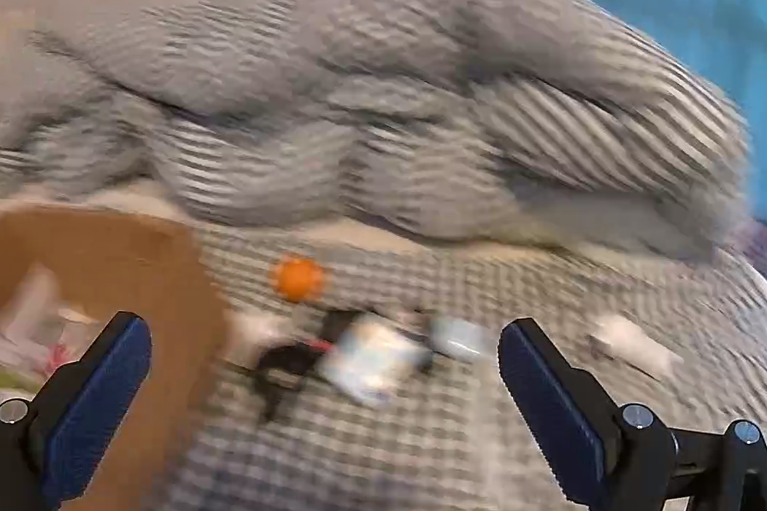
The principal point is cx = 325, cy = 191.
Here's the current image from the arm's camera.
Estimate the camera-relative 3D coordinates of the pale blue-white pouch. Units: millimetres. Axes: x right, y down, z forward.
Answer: 39, 148, 369
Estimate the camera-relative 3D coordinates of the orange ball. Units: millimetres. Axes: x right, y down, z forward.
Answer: -32, 97, 496
